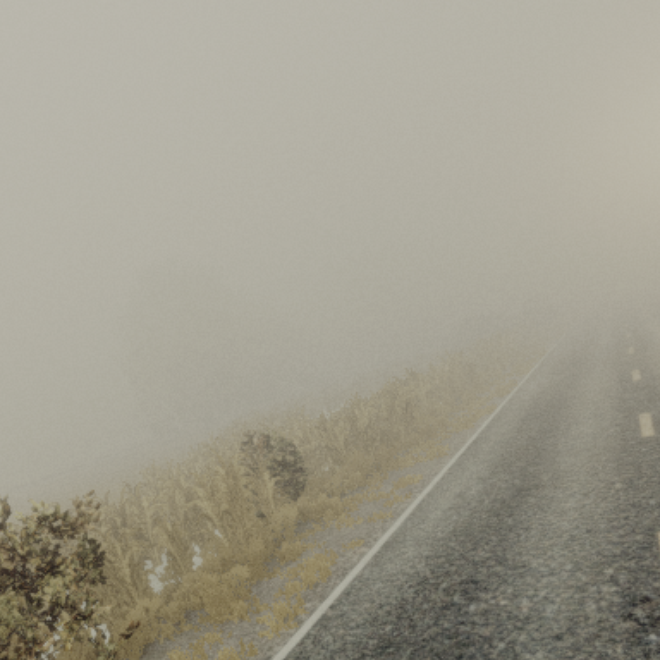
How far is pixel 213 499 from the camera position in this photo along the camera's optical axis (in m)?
9.59

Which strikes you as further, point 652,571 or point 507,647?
point 652,571

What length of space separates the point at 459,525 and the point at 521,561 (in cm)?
182

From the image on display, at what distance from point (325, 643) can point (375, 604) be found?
0.84 meters

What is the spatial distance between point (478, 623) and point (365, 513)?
5704 millimetres

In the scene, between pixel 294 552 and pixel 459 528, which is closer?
pixel 459 528

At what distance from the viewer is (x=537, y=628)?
15.7 ft

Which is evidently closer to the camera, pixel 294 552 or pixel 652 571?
pixel 652 571

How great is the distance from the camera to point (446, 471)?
11543 millimetres

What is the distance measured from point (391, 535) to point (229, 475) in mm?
3790

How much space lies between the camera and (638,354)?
19.4 metres

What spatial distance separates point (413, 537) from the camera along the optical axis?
8.08 m

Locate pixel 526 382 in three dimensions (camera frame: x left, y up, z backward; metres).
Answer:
(-7.15, -2.14, -21.57)

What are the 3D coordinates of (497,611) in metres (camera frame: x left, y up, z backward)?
(-1.56, -2.70, -5.25)

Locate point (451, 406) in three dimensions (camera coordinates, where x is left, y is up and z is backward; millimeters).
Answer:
(-4417, -3048, -21357)

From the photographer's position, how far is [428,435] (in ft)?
55.2

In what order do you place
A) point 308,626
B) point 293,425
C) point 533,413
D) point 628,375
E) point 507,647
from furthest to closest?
point 293,425 → point 628,375 → point 533,413 → point 308,626 → point 507,647

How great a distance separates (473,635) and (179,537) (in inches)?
238

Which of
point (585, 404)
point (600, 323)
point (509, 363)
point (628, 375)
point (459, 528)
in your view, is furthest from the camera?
point (600, 323)

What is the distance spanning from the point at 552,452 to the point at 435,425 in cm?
802

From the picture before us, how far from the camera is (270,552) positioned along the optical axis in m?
9.65
